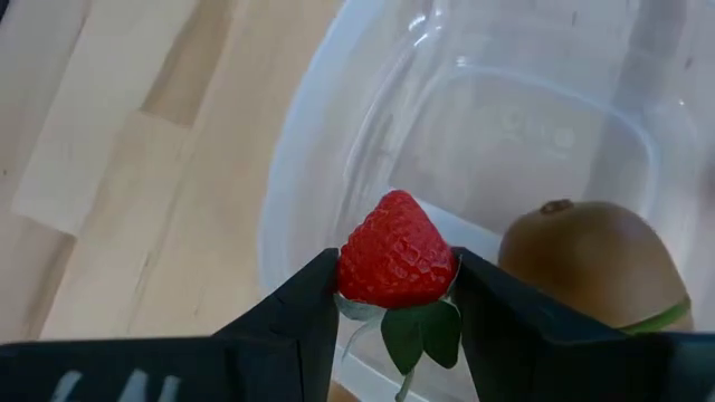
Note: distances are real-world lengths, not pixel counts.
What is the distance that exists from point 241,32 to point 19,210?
0.481 ft

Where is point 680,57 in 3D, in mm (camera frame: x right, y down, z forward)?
(134, -61, 152)

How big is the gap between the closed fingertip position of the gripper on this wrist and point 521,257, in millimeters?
38

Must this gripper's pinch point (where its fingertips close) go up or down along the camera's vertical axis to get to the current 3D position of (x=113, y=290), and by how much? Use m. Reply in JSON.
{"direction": "down", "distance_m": 0.024}

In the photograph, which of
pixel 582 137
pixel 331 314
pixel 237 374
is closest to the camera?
pixel 237 374

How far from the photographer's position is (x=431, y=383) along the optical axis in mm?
151

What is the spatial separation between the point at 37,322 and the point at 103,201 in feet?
0.222

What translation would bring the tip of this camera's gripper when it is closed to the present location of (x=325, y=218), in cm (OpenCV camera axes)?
(-2.7, -1.1, 5.5)

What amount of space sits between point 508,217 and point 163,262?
16.0cm

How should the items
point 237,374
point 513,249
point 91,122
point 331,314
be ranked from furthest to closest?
point 91,122 > point 513,249 > point 331,314 > point 237,374

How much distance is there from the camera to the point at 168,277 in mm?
171

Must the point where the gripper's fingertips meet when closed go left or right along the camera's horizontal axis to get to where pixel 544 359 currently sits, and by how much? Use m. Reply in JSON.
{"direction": "right", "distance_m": 0.019}

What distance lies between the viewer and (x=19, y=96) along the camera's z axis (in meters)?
0.191

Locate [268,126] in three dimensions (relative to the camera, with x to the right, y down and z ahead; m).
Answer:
(-0.045, -0.036, 0.172)

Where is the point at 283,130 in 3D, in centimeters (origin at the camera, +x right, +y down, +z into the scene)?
(-3.8, -3.4, 17.1)

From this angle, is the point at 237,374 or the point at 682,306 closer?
the point at 237,374

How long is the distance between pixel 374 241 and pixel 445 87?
0.103 meters

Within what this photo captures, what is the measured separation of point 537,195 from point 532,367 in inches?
4.23

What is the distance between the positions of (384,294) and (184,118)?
0.483 ft

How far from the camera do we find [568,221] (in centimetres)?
10.5

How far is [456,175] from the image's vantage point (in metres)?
0.158

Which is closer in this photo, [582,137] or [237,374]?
[237,374]

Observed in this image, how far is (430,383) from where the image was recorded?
151 mm

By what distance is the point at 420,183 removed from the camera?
0.160m

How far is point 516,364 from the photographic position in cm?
6.6

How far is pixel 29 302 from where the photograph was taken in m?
0.180
